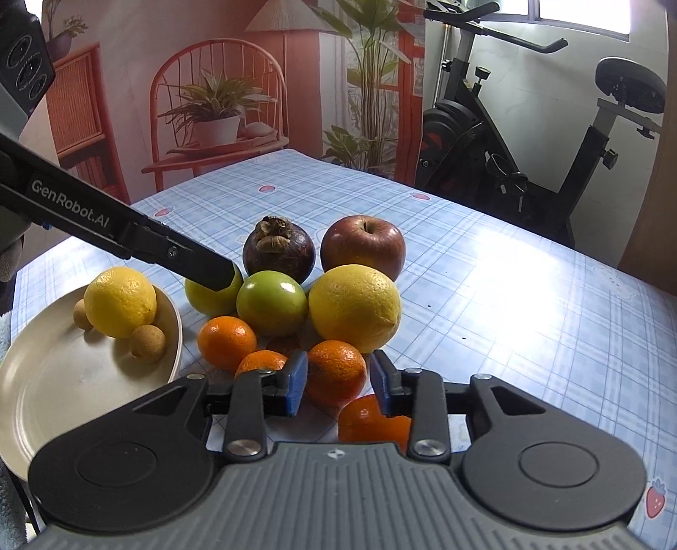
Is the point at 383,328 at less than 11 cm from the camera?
no
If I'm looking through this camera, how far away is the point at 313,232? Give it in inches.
About 13.4 in from the camera.
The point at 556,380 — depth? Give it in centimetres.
Roughly 17.5 cm from the viewpoint.
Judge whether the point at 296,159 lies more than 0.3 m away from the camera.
yes
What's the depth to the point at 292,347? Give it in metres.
Approximately 0.213 m.
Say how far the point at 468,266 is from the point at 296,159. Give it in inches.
They're about 16.4 in apart.
